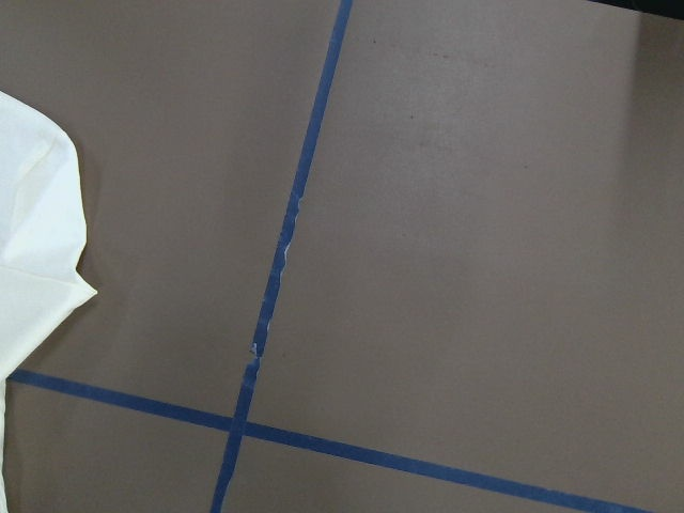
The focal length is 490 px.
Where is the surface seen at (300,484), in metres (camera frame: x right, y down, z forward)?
(-0.030, 0.164, 0.353)

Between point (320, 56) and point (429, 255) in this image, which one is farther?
point (320, 56)

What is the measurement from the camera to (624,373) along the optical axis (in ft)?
1.21

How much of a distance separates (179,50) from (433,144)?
8.82 inches

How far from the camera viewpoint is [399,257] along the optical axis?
0.38 metres

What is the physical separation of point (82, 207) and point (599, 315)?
1.335 feet

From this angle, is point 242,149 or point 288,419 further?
point 242,149

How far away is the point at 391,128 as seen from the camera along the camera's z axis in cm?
39.9

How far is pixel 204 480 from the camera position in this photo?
0.35m

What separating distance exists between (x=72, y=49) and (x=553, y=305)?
43.9cm

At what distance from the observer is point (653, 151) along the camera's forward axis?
39.6 centimetres

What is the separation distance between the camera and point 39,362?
0.37 m

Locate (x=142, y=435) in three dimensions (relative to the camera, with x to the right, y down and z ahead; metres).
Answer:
(-0.146, 0.131, 0.358)

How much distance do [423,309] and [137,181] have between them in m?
0.25

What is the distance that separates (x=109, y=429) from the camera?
359 millimetres

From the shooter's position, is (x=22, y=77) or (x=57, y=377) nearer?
(x=57, y=377)

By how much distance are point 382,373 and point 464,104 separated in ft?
0.74

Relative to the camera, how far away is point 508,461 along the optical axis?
0.36 meters

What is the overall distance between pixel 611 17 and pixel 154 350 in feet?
1.51

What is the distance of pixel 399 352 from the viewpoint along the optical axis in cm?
36.9

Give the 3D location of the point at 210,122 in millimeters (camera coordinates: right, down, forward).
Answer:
(-108, -107, 399)
